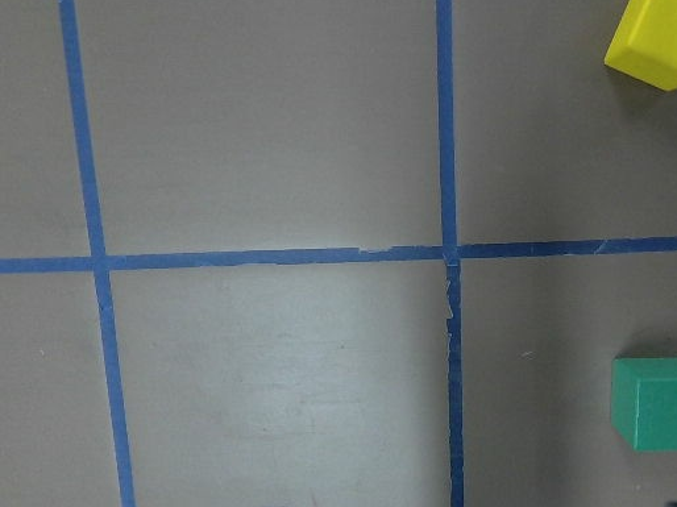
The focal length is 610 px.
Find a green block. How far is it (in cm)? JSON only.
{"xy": [660, 395], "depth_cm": 39.1}
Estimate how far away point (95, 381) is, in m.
0.43
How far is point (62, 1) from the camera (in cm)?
39.0
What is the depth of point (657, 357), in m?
0.44
